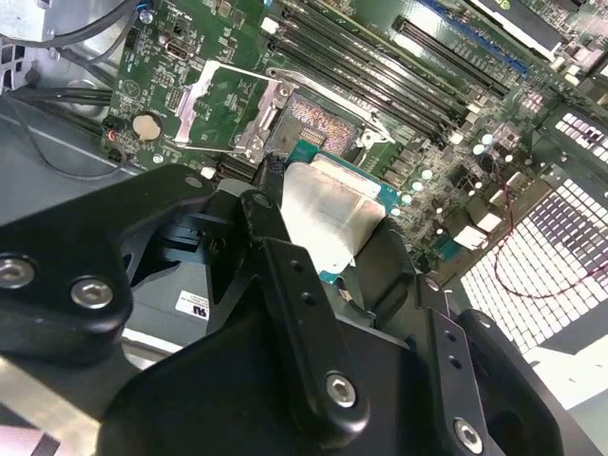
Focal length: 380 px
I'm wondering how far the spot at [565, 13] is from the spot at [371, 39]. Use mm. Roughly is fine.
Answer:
121 mm.
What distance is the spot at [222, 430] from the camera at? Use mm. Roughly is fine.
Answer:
55 mm.
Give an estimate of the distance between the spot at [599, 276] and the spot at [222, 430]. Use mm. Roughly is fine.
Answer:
242 mm.
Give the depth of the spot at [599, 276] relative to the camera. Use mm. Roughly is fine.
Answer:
214 mm.
